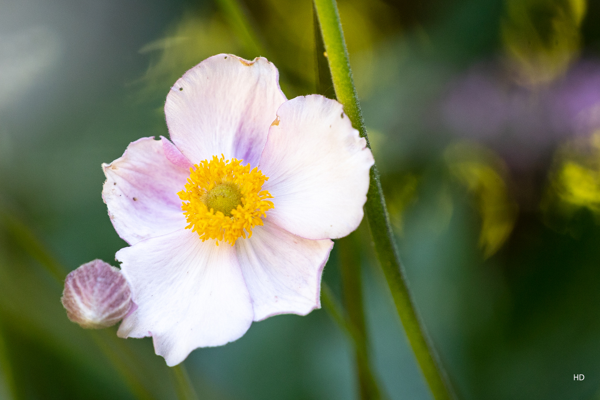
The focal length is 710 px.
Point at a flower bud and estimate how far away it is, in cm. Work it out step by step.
Location: (96, 295)
Edges: (62, 292), (130, 298)
Span in the image = √((130 - 62)² + (298 - 292)²) = 68 px
Actual span ≈ 1.3 cm
Distance from the camera = focal length × actual span / span in the image = 710 × 1.3 / 68 = 13.6 cm
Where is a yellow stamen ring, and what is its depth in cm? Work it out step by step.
Location: (224, 200)
Edges: (183, 203), (272, 196)
Span in the image = √((272 - 183)² + (203 - 196)²) = 89 px
Actual span ≈ 2.0 cm
Distance from the camera = focal length × actual span / span in the image = 710 × 2.0 / 89 = 16.0 cm
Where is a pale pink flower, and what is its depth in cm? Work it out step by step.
Location: (232, 205)
Edges: (155, 349), (296, 97)
Span in the image = √((296 - 155)² + (349 - 97)²) = 289 px
Actual span ≈ 6.4 cm
Distance from the camera = focal length × actual span / span in the image = 710 × 6.4 / 289 = 15.7 cm
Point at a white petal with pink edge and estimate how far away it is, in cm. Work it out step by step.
Location: (316, 169)
Edges: (306, 96), (323, 237)
Span in the image = √((323 - 306)² + (237 - 96)²) = 142 px
Actual span ≈ 2.9 cm
Distance from the camera = focal length × actual span / span in the image = 710 × 2.9 / 142 = 14.5 cm
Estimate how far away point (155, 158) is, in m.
0.162
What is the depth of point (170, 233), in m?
0.162
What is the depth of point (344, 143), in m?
0.136
